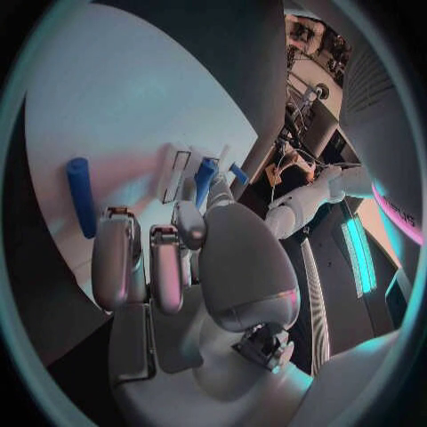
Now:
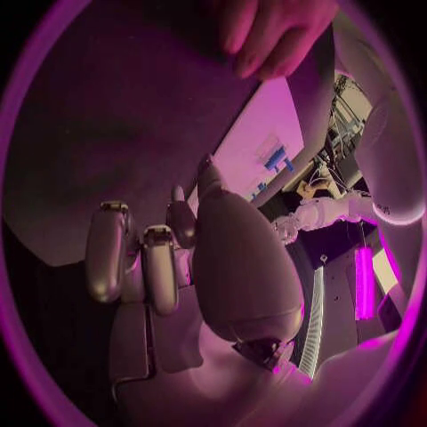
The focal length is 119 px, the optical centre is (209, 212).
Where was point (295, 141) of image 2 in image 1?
[240, 135]
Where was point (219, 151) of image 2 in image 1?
[69, 253]
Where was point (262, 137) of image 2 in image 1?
[144, 170]
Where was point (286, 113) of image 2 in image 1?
[180, 88]
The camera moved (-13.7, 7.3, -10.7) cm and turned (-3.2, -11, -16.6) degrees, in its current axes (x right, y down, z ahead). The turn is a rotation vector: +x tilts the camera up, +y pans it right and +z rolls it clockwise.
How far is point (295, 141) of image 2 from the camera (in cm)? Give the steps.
Match in image 1: (240, 135)
Lens distortion: too large to triangulate
Depth ~ 28.6 cm
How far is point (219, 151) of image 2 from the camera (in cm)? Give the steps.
Match in image 1: (69, 253)
Lens distortion: too large to triangulate
Depth ~ 19.4 cm
